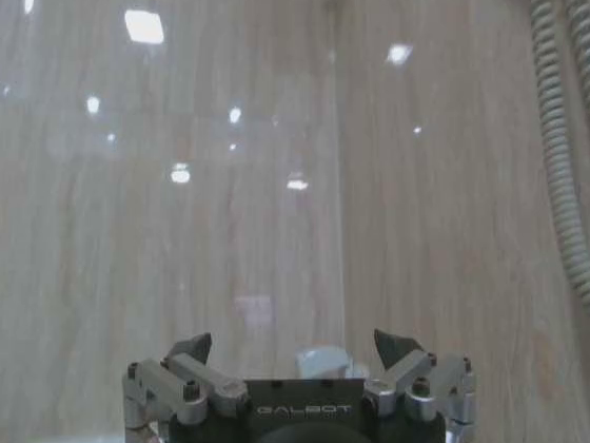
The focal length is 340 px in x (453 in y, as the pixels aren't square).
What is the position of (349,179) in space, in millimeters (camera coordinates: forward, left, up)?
(794, -124, 72)

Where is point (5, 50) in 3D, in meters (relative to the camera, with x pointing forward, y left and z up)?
(0.816, 0.716, 0.318)

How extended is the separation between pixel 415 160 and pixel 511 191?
0.188 meters

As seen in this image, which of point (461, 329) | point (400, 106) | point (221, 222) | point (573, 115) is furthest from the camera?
point (221, 222)

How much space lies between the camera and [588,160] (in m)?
0.252

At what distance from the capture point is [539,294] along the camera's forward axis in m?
0.283

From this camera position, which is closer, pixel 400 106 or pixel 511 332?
pixel 511 332

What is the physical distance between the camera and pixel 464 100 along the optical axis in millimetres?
396

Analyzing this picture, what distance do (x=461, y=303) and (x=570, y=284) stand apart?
0.422 feet

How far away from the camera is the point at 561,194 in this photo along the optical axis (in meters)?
0.268

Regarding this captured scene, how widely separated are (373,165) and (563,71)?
38.7cm

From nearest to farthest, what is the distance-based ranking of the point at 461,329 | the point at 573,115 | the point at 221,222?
the point at 573,115 < the point at 461,329 < the point at 221,222

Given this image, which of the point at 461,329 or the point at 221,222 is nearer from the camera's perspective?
the point at 461,329

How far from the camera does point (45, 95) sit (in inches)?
31.71

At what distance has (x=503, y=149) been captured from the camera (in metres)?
0.332

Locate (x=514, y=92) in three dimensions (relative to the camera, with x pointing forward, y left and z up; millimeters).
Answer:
(322, -202, 89)

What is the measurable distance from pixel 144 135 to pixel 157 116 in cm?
4.9

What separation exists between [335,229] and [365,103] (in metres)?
0.233

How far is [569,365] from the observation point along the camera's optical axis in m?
0.254

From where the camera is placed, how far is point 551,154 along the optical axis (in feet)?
0.910

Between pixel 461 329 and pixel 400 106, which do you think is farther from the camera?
pixel 400 106

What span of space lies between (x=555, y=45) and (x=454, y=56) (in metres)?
0.145

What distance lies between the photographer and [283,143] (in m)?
0.876
